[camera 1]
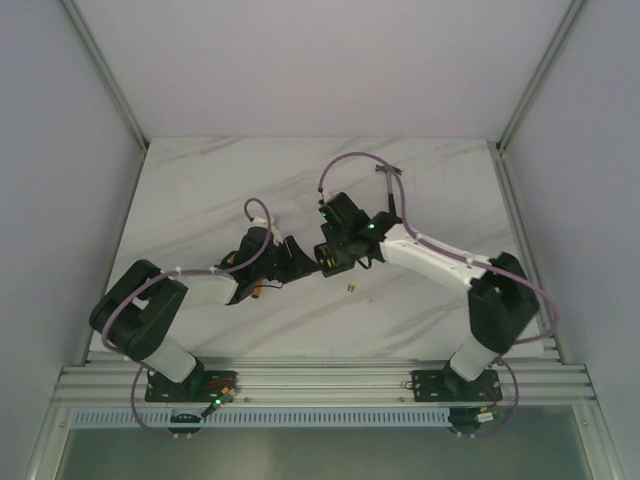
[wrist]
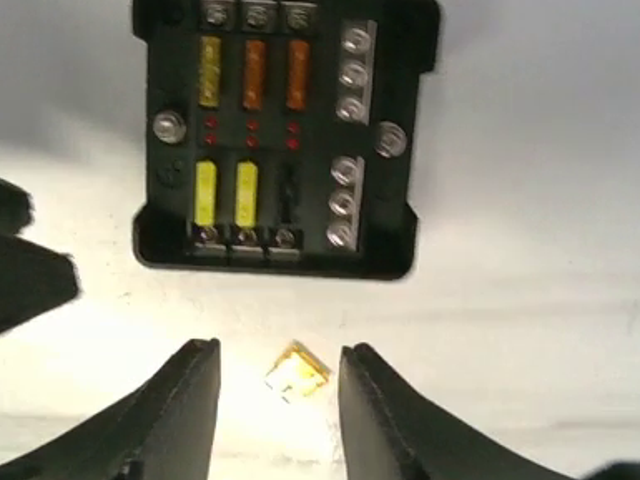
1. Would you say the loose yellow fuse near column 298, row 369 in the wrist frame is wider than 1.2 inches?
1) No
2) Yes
1
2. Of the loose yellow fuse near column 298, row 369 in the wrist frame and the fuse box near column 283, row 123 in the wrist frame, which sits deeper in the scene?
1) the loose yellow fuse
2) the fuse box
1
